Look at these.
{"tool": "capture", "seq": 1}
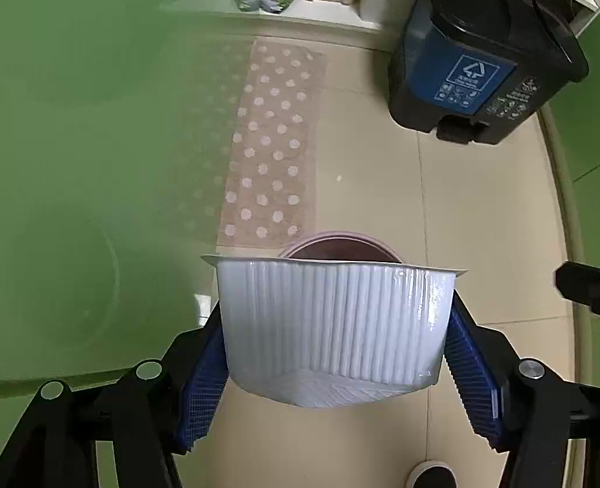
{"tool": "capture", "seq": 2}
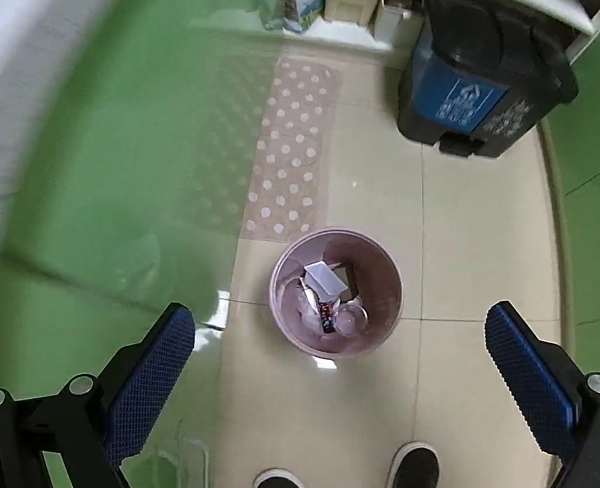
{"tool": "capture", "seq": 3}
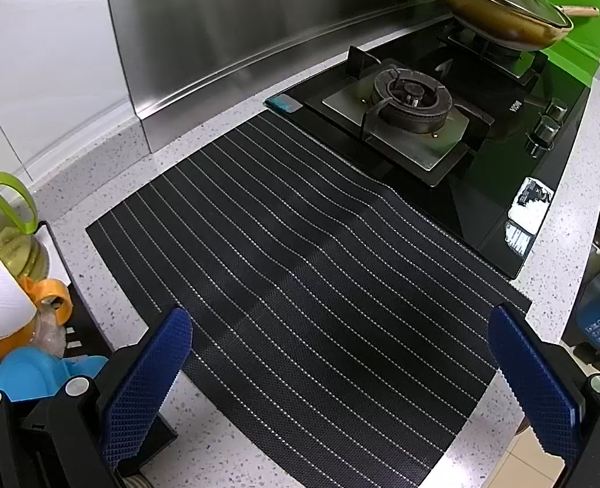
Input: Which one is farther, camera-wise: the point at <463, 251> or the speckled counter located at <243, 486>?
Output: The point at <463, 251> lies farther out.
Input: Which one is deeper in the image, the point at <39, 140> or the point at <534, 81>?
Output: The point at <534, 81> is the more distant one.
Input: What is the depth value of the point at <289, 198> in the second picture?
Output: Looks like 90.7 cm.
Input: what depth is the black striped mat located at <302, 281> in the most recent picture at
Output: I'd estimate 35.7 cm.
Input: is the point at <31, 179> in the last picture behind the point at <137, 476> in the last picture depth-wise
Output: yes
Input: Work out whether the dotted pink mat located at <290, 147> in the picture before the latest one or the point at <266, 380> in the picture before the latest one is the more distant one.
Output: I'd go with the dotted pink mat located at <290, 147> in the picture before the latest one.
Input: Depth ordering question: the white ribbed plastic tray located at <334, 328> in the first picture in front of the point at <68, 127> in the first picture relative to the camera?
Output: yes
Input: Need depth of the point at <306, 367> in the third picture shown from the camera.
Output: It's 31.4 cm away.
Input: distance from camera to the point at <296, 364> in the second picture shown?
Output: Maybe 81.5 cm.
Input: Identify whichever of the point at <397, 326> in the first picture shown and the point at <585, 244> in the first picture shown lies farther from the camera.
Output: The point at <585, 244> in the first picture shown is the more distant one.
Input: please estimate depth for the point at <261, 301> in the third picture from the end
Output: It's 9.9 cm away.
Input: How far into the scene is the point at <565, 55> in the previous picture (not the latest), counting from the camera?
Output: 62.7 cm, roughly.
